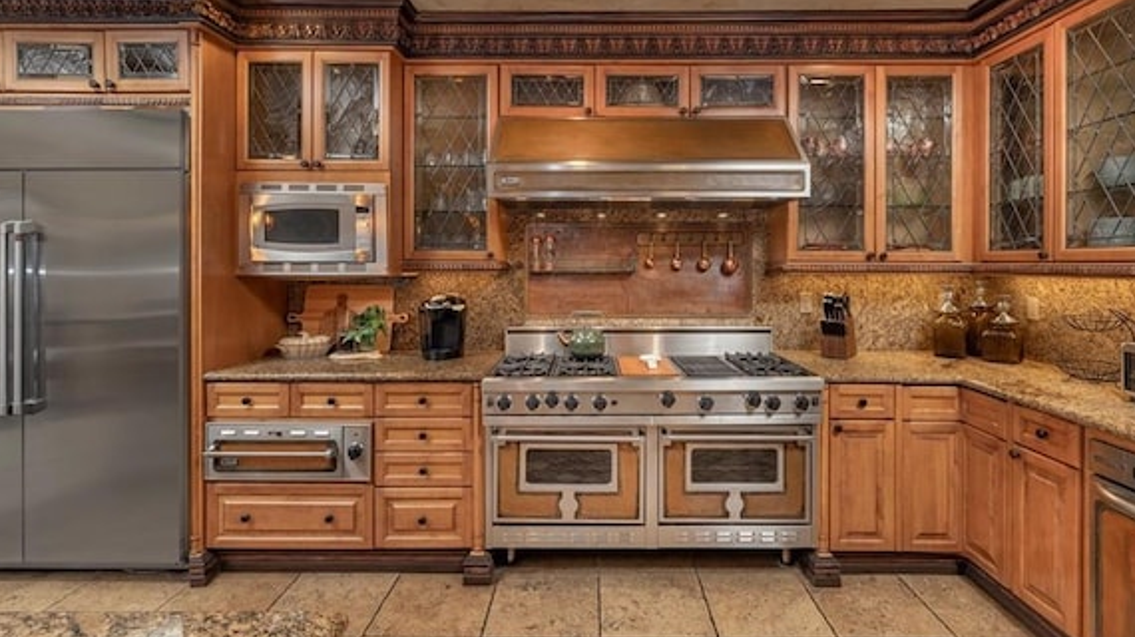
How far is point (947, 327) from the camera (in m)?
3.115
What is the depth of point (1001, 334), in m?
2.939
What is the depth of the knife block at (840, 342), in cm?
307.8
